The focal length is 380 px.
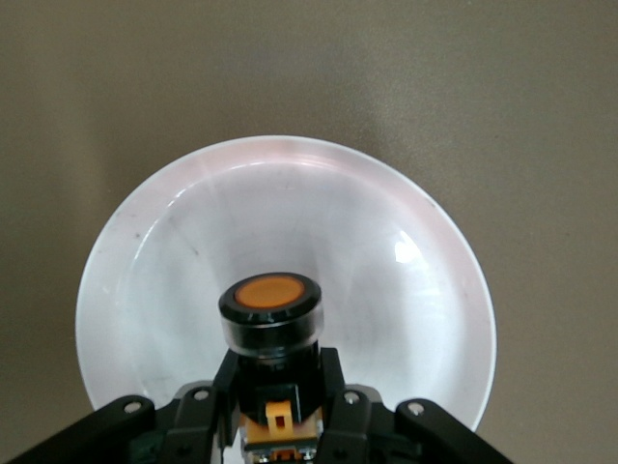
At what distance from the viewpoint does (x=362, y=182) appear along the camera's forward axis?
0.157 metres

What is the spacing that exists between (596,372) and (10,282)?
11.42 inches

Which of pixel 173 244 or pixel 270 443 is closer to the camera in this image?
pixel 270 443

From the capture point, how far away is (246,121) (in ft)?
0.548

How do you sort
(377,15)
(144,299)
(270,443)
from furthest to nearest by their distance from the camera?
(144,299)
(377,15)
(270,443)

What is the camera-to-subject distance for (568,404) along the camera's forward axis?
0.585 feet

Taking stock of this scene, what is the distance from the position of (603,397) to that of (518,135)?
131 millimetres

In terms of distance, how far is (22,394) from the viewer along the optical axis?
19.7 cm

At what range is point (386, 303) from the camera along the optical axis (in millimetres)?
171

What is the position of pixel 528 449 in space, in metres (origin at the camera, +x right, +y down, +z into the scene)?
(0.107, 0.107, 0.183)

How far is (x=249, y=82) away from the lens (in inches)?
6.47

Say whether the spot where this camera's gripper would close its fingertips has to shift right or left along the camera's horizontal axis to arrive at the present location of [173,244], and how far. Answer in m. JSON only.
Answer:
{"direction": "left", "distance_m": 0.053}

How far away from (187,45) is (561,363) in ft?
0.740

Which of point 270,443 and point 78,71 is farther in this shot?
point 78,71

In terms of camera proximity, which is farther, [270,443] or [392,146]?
[392,146]

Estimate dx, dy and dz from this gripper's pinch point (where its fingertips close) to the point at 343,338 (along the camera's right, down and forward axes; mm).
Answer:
(26, -10, 12)

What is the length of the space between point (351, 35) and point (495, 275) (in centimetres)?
12.4

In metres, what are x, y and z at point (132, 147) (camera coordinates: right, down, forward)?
(-0.083, -0.040, 0.172)

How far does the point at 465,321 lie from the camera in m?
0.164

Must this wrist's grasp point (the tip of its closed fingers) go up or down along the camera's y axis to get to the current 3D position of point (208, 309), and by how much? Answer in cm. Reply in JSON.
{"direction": "up", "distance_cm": 2.3}

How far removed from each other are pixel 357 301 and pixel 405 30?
119 mm

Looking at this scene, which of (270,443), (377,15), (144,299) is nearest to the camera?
(270,443)

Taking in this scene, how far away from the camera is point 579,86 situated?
15.6cm

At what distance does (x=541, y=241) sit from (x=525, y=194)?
0.022 metres

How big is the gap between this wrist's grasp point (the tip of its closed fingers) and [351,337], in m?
0.033

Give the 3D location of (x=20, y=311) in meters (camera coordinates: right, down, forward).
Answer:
(-0.149, 0.040, 0.189)

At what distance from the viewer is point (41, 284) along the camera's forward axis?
0.611 ft
